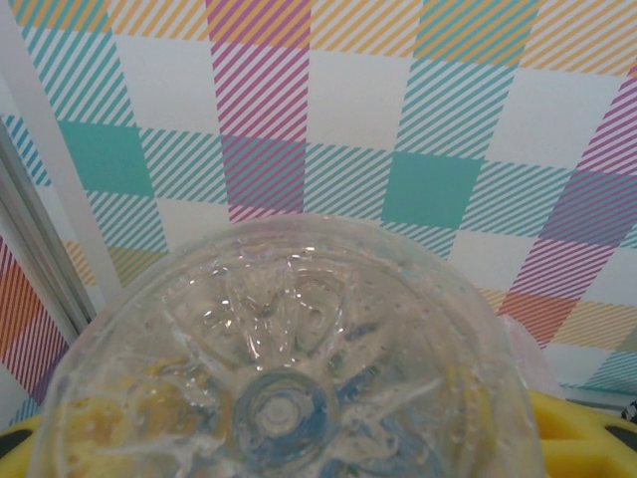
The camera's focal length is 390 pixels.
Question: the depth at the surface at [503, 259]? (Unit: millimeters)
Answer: About 455 mm.

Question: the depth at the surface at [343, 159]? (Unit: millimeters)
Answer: About 397 mm.

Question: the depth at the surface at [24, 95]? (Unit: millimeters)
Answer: About 389 mm.

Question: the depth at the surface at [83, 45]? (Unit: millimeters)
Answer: About 351 mm.

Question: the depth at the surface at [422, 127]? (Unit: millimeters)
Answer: About 366 mm.

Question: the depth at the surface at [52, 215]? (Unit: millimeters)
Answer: About 491 mm.

